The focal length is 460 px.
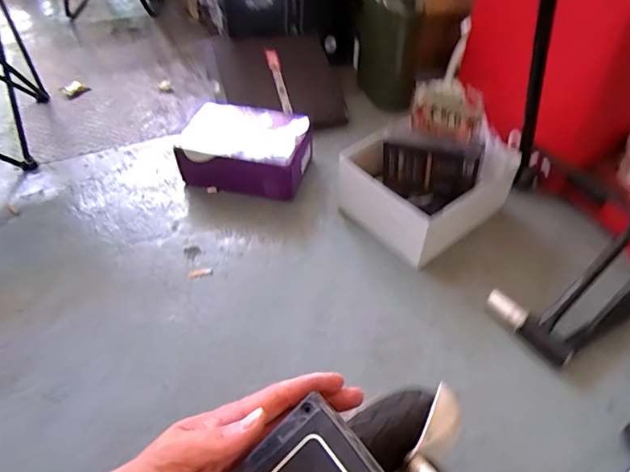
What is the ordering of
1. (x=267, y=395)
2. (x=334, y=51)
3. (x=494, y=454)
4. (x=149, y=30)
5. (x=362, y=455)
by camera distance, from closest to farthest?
(x=362, y=455)
(x=267, y=395)
(x=494, y=454)
(x=334, y=51)
(x=149, y=30)

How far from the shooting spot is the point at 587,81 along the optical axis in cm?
105.9

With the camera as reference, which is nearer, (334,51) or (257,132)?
(257,132)

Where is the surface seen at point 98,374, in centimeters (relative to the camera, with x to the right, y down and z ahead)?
(-41.5, 26.7, 89.2)

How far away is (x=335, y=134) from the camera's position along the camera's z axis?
5.083ft

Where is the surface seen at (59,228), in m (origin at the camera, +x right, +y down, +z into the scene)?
(-0.627, -0.017, 1.145)

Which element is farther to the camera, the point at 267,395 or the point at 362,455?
the point at 267,395

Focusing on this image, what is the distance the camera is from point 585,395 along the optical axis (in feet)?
2.690

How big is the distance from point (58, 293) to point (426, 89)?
95.3cm

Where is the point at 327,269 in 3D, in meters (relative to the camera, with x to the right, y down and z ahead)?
(0.030, 0.078, 1.056)

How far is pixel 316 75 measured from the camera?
1627 millimetres

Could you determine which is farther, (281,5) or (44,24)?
(44,24)

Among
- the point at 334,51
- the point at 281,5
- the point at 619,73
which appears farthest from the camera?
the point at 334,51

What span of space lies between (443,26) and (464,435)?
1162 millimetres

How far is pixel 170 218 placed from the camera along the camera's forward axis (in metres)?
1.214

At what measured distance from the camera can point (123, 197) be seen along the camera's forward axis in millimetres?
1283

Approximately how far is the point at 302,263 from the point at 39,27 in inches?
85.76

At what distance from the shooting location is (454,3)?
1.609m

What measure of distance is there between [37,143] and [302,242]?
2.929 ft

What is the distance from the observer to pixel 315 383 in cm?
34.2

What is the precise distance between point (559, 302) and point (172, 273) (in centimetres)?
83.1

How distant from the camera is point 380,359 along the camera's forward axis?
924 millimetres

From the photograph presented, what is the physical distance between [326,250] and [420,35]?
2.501 ft
